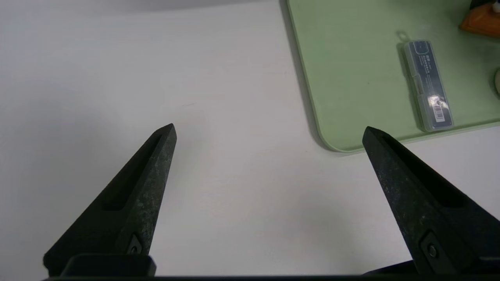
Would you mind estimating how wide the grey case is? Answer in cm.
approx. 3.6 cm
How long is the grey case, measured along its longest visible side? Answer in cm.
approx. 12.6 cm
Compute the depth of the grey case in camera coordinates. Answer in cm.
approx. 32.6 cm
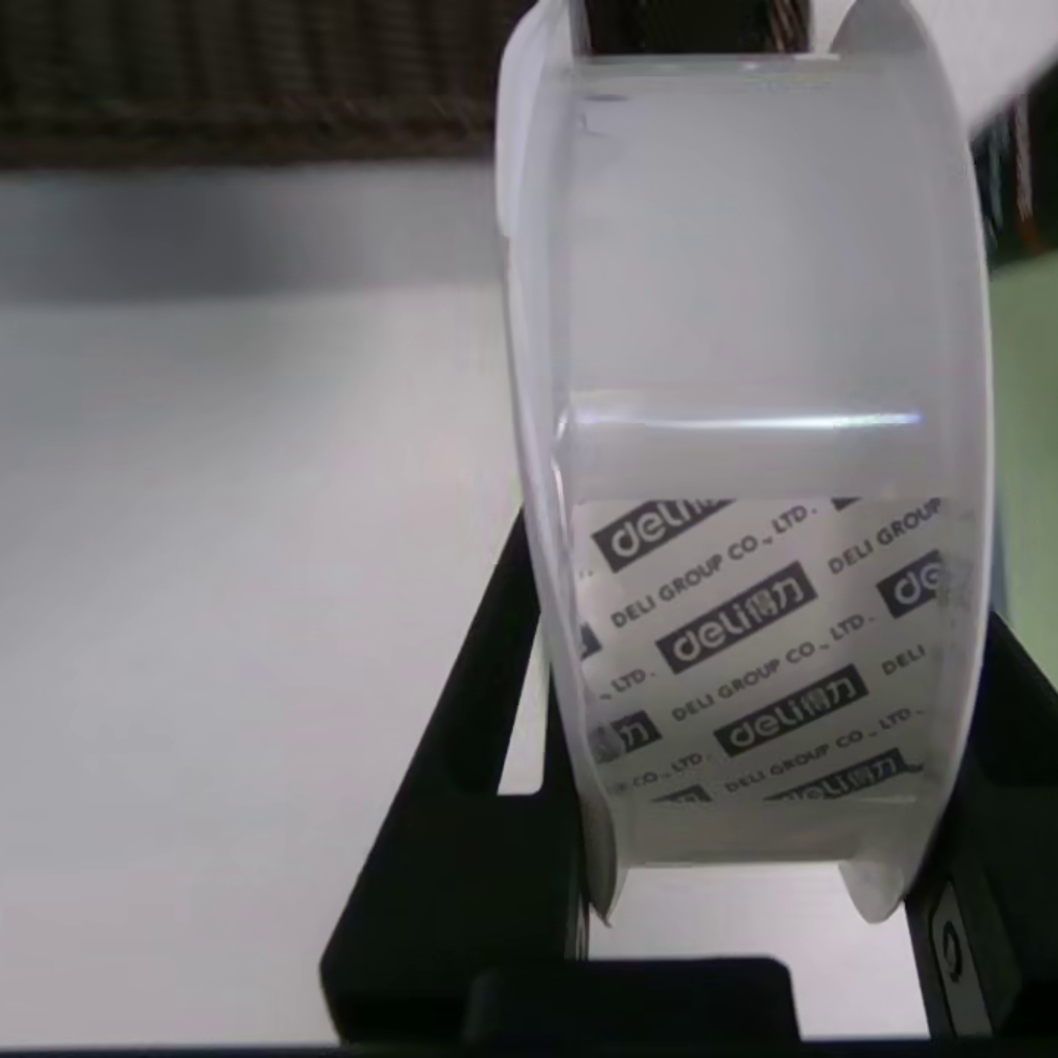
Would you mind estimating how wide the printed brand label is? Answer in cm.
approx. 3.1 cm
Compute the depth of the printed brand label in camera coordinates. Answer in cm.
approx. 8.0 cm
